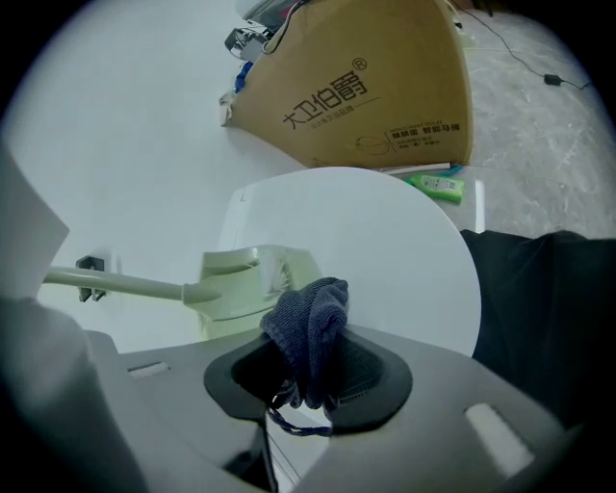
<question>Now find how far the bunched dark blue cloth at [309, 324] is from point [248, 198]. (Unit: mm) Digits only.</question>
<answer>394</answer>
<question>The bunched dark blue cloth at [309, 324] vs point [391, 181], which is nearer the lens?</question>
<answer>bunched dark blue cloth at [309, 324]</answer>
<question>How far away from the viewer does point [271, 281] sit (mm)? Digits only.</question>
<answer>126</answer>
<question>For my depth test, please say which of point [236, 205] and point [270, 267] is the farther object.</question>
<answer>point [236, 205]</answer>
<question>I wonder if point [248, 198] is further away from the camera than point [219, 330].</question>
<answer>yes</answer>
<question>Please tell me the depth of point [403, 165] as seen from the camera. (Unit: mm) Digits only.</question>
<answer>530</answer>
